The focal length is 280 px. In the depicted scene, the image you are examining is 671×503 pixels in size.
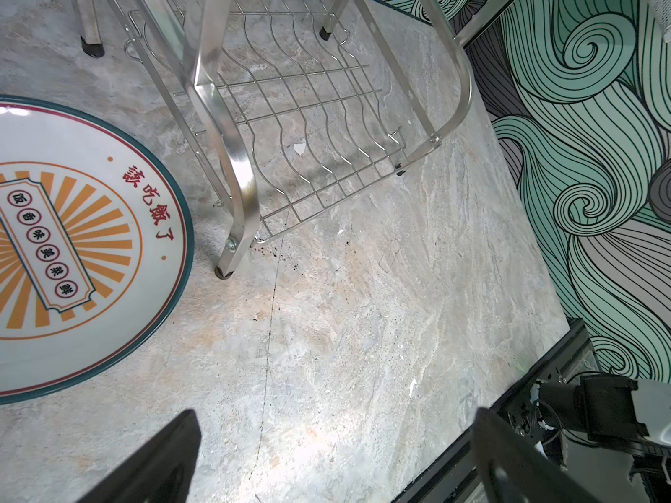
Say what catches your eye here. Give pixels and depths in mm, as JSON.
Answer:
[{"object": "flat orange-sunburst plate", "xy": [48, 252], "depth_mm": 210}]

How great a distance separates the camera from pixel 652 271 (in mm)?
566

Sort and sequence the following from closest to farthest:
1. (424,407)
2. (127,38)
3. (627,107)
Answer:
(127,38)
(424,407)
(627,107)

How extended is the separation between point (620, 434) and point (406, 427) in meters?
0.254

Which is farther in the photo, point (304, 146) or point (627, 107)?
point (627, 107)

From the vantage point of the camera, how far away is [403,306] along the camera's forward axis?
0.381 meters

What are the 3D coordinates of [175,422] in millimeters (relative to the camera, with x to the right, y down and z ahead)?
(-48, 47, 83)

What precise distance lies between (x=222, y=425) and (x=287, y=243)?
0.171 meters

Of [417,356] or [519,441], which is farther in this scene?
[417,356]

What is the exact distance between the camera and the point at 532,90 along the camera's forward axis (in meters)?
0.679

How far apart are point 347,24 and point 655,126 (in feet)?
1.978

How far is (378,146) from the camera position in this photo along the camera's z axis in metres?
0.445

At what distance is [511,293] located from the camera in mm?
532

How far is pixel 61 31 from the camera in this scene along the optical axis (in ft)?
0.852

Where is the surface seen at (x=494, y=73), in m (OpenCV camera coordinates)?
(0.410, -0.429, 0.738)

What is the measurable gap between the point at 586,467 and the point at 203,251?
2.367ft

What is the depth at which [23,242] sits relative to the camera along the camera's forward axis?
0.205 meters

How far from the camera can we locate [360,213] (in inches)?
15.22
